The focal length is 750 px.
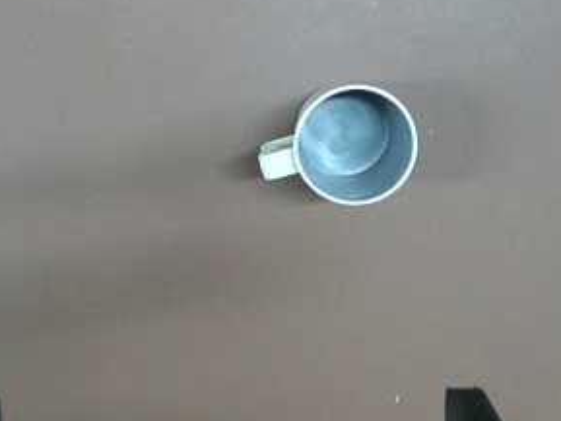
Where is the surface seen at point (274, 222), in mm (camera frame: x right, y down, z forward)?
(-5, 8, 612)

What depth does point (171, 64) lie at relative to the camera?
58.5 centimetres

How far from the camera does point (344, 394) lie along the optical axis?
643 mm

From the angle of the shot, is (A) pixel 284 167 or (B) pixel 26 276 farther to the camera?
(B) pixel 26 276

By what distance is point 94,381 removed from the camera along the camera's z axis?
2.105 feet

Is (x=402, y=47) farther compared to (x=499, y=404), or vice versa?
(x=499, y=404)

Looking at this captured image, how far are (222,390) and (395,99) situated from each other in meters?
0.28

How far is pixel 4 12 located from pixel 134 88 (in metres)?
0.12

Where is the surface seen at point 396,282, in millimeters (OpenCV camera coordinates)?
(95, 57, 622)

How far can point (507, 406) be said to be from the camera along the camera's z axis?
0.64 m

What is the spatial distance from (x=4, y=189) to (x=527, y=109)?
1.388 ft

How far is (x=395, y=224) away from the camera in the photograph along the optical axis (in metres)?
0.61

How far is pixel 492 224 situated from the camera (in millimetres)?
611

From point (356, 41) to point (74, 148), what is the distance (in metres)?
0.24

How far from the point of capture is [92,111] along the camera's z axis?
0.59 metres

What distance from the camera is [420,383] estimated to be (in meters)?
0.64

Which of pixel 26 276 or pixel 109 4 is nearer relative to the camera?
pixel 109 4

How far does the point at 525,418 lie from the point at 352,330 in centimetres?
16.3

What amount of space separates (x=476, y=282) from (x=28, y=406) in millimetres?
386

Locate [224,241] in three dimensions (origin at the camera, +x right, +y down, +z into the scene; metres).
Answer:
(-0.046, 0.024, 0.616)

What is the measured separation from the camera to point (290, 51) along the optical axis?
58.2 cm
